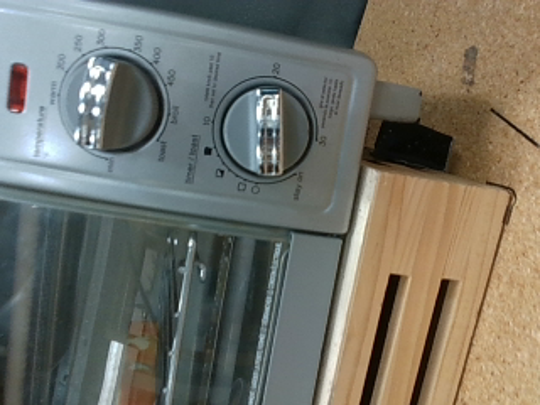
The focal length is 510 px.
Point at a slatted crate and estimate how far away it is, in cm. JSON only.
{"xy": [417, 301], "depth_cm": 23.2}
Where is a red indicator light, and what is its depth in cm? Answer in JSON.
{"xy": [17, 90], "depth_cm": 20.6}
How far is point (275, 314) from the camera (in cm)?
22.8
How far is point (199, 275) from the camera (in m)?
0.227
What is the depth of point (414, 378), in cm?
24.1
